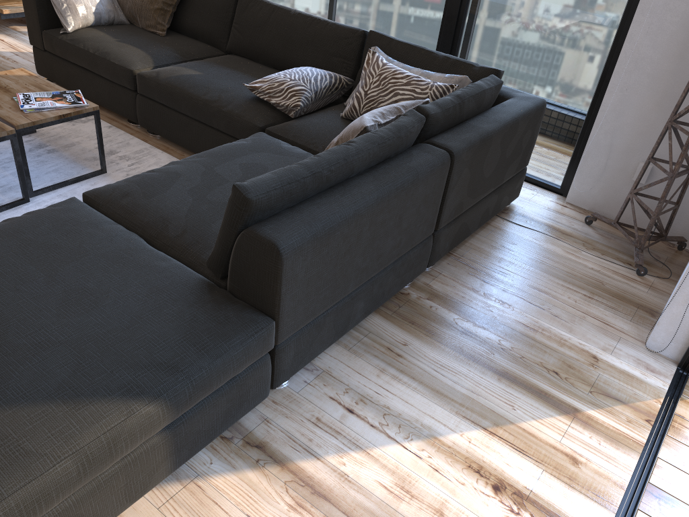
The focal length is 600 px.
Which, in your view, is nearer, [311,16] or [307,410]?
[307,410]

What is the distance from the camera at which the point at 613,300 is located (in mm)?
2605

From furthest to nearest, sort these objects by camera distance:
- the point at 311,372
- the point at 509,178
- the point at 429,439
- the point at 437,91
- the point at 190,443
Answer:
the point at 509,178
the point at 437,91
the point at 311,372
the point at 429,439
the point at 190,443

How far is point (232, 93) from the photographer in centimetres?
307

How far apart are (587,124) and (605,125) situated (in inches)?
5.0

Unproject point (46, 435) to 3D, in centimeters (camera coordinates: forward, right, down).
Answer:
(129, -64, 36)

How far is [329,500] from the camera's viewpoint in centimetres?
165

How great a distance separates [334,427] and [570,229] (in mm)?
1858

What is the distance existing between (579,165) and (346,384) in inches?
78.5

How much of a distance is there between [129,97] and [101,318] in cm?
218

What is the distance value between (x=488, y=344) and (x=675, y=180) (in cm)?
150

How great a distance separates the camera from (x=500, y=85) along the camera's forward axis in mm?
2728

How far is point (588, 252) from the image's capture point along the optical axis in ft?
9.58

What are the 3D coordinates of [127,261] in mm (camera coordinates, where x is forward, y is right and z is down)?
(1823, -663, -19)

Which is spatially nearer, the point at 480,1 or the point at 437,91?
the point at 437,91

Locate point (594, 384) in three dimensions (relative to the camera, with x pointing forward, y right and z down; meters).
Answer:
(2.15, 0.90, 0.42)

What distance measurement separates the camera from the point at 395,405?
1.96 metres

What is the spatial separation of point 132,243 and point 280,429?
76cm

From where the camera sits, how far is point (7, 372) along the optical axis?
1396 millimetres

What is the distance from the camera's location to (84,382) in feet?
4.61

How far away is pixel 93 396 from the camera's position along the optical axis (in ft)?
4.54

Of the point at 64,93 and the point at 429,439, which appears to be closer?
the point at 429,439

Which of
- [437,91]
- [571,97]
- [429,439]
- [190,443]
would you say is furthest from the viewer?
[571,97]
